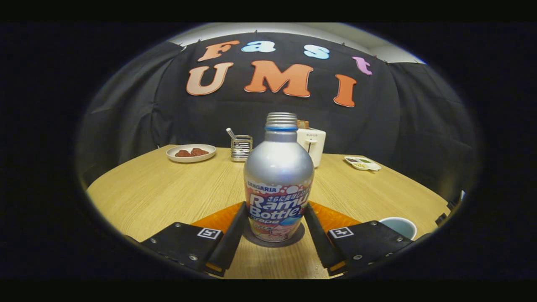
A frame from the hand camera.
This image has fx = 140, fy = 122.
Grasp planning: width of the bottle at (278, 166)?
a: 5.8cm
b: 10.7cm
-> a
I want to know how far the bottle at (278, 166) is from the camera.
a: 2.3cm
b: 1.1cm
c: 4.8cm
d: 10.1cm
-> d
